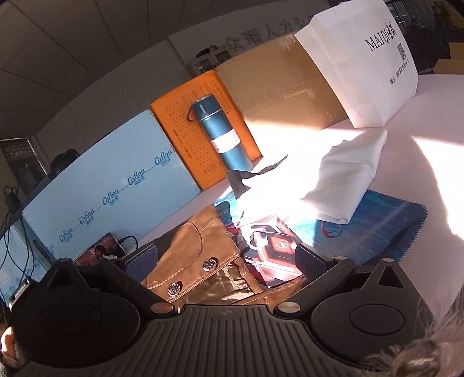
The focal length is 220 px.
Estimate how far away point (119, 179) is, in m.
0.508
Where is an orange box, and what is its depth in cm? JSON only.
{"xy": [187, 136], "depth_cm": 55.7}
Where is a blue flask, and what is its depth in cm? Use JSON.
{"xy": [206, 109], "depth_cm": 47.7}
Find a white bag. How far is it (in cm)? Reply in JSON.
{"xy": [355, 42], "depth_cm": 28.8}
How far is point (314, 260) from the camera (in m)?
0.106
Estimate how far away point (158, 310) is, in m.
0.055
